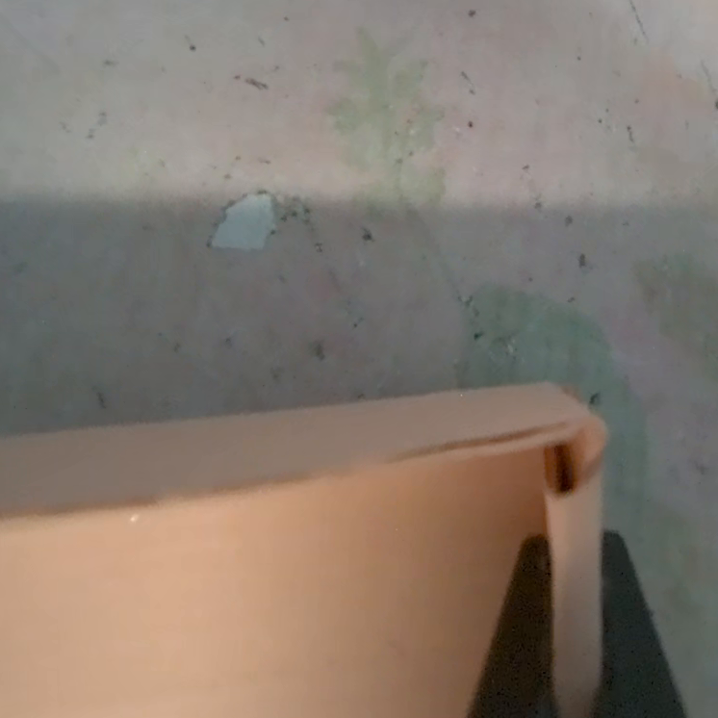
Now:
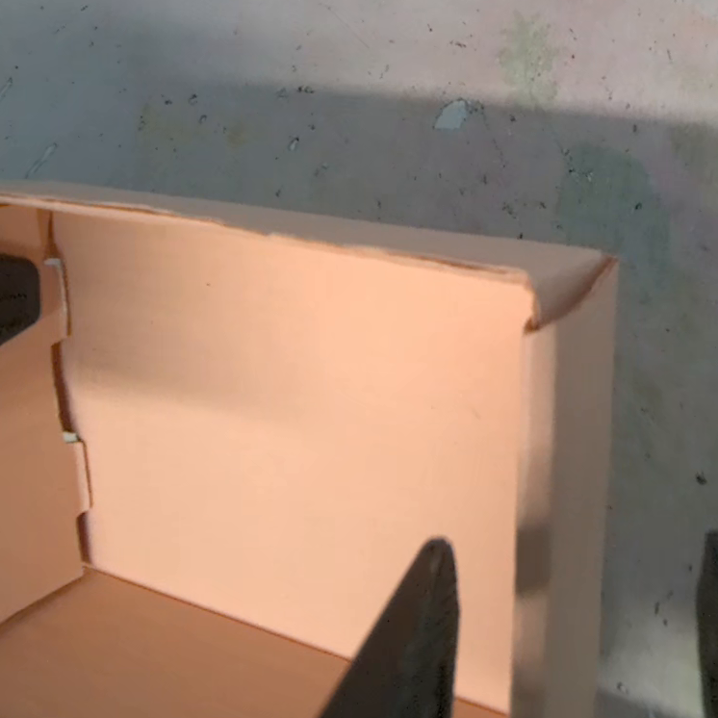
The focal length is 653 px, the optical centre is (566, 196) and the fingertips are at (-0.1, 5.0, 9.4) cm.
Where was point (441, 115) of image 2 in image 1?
[224, 222]
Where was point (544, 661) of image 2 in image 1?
out of view
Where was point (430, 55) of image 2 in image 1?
[195, 99]
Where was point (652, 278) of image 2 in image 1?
[624, 524]
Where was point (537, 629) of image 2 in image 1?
out of view
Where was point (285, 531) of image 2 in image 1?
out of view
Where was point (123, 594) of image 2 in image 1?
out of view
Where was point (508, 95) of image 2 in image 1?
[355, 190]
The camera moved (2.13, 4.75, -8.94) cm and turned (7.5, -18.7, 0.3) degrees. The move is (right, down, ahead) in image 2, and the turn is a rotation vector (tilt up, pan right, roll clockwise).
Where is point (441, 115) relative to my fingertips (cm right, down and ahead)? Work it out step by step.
Match in image 1: (224, 222)
Lens distortion: small
Corrected for the turn = (224, 222) rotated by (-7.5, 18.7, -0.3) degrees = (461, 303)
Shift in y = 303 − 115 = 188 px
Pixels from centre = 303 − 196 = 107 px
Depth = (focal length × move down − pixels from centre × move ahead) / shift = (653 × 4.75 − 107 × (-8.94)) / 188 = (3101.75 − (-956.58)) / 188 = 4058.33 / 188 = 21.6 cm
Right of the camera ≈ -4.1 cm
Down from the camera ≈ -2.5 cm
Offset = (right, down, depth) − fingertips = (-4.1, -2.5, 21.6) − (-0.1, 5.0, 9.4) = (-4.0, -7.5, 12.2) cm
Would the fingertips close on that exact spot? no
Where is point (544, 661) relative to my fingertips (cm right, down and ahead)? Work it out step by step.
Match in image 1: out of view, so can't triangulate
Estimated depth ≈ 9.1 cm
Right of the camera ≈ -0.3 cm
Down from the camera ≈ 6.0 cm
Offset = (right, down, depth) − fingertips = (-0.3, 6.0, 9.1) − (-0.1, 5.0, 9.4) = (-0.2, 1.0, -0.3) cm
Would the fingertips close on that exact spot? yes
